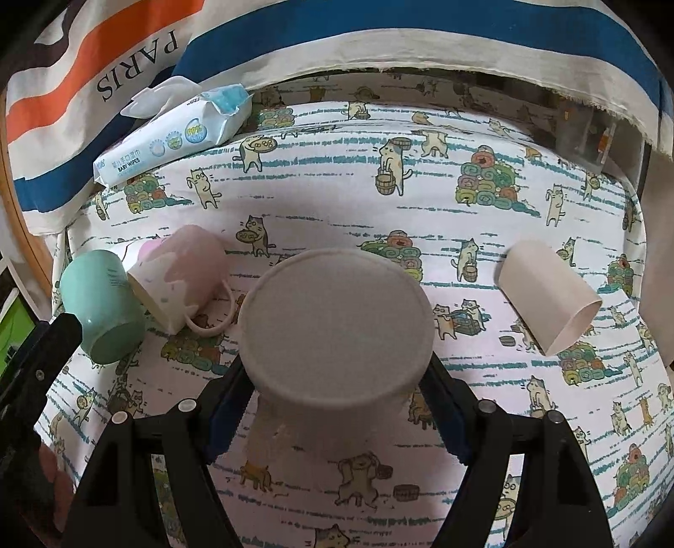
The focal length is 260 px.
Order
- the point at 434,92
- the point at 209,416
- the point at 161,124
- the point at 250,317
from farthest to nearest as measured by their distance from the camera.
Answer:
the point at 434,92, the point at 161,124, the point at 250,317, the point at 209,416

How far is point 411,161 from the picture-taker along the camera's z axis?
208mm

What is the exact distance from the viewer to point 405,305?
93 millimetres

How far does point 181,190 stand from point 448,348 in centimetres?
31.9

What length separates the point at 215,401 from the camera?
0.072 meters

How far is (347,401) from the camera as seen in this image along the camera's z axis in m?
0.070

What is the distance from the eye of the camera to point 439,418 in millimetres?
79

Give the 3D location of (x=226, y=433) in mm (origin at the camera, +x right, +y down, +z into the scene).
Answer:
(-37, 50, 71)

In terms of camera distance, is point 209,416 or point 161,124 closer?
point 209,416

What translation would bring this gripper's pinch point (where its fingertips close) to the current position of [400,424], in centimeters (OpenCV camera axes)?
(4.3, 6.1, 2.9)

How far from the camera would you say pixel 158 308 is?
0.618 feet

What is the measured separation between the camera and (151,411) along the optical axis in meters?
0.162

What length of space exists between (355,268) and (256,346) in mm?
51

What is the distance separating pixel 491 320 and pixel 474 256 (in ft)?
0.251

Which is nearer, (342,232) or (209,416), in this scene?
(209,416)

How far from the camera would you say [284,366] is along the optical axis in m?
0.077

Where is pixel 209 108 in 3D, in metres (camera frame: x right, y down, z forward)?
(-0.121, -0.166, 0.180)

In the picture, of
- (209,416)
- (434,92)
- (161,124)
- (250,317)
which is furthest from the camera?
(434,92)

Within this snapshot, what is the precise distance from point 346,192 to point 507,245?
0.186 metres

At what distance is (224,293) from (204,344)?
0.221ft

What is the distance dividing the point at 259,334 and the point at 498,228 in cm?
26.1

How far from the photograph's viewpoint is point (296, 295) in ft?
0.321

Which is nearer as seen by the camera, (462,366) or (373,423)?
(373,423)

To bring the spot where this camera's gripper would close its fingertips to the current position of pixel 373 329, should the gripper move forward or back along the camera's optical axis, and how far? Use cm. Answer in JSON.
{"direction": "back", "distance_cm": 4.3}

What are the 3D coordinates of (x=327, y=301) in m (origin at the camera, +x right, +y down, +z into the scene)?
(-0.004, 0.006, 0.095)

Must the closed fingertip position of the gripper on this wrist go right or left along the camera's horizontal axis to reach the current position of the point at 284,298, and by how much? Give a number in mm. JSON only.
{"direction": "left", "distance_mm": 21}

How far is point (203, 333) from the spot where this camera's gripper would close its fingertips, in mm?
152
